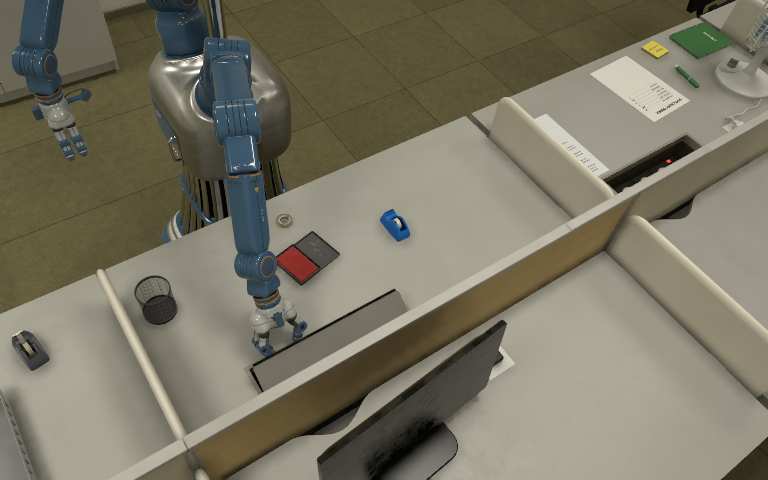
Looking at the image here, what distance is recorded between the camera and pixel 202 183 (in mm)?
1983

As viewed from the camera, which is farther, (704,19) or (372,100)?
(372,100)

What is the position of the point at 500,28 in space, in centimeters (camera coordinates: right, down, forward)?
(68.6, -124.5, 368.7)

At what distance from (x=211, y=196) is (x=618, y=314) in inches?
50.89

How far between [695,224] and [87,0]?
2.67 meters

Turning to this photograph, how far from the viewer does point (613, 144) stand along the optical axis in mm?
2062

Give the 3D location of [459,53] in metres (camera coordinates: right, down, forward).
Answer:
(0.423, -1.045, 3.508)

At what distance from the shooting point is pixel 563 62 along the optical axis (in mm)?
3544

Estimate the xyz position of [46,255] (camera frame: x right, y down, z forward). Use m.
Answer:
(-1.342, 0.062, 2.489)

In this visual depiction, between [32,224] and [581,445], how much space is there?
2273 mm

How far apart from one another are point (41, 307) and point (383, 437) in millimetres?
928

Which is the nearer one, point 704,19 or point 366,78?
point 704,19

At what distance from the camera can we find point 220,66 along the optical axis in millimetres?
1447

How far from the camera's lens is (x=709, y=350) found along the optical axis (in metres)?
1.62

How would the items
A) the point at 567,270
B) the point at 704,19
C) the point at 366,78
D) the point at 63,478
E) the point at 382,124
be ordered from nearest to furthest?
the point at 63,478
the point at 567,270
the point at 704,19
the point at 382,124
the point at 366,78

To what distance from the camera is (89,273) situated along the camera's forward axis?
2458 millimetres

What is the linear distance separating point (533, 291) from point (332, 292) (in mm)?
544

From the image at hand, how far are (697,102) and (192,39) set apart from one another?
172.5 centimetres

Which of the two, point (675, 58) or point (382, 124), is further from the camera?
point (382, 124)

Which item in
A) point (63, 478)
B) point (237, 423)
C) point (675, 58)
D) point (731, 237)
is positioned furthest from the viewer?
point (675, 58)

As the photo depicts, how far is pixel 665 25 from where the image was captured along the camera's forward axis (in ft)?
12.66

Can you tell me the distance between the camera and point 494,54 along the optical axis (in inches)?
139.04

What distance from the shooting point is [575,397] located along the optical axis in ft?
4.96
